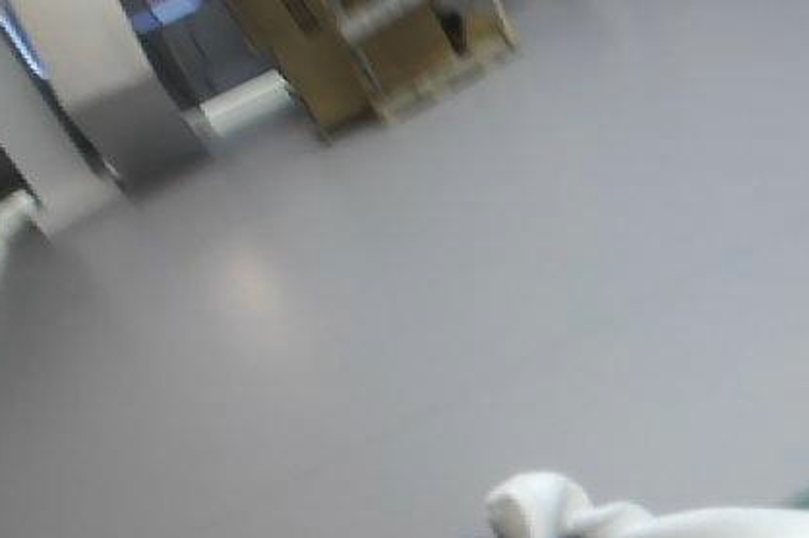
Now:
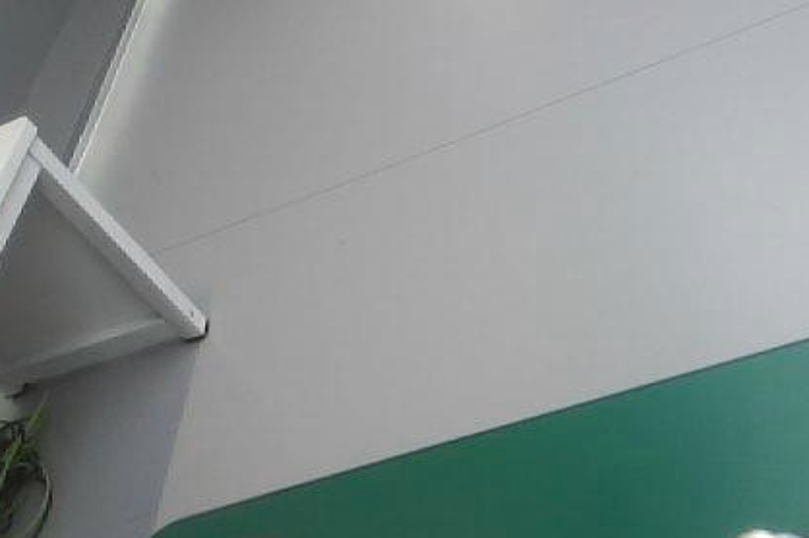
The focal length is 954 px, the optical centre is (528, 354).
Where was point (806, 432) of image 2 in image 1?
out of view
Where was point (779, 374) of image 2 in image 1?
out of view
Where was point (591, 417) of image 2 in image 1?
out of view
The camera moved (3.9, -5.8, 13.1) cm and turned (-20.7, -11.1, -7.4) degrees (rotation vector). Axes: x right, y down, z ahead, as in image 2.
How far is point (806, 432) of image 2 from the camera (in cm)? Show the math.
Same point in image 1: out of view, so can't triangulate
Depth ≈ 52.8 cm
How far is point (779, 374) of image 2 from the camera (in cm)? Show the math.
Same point in image 1: out of view, so can't triangulate
Depth ≈ 55.9 cm
